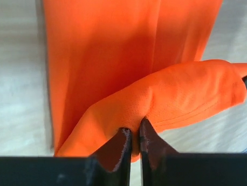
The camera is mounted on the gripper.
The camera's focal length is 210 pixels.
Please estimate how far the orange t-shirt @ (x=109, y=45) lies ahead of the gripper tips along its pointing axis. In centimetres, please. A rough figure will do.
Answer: 7 cm.
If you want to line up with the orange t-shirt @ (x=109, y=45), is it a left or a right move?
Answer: Left.
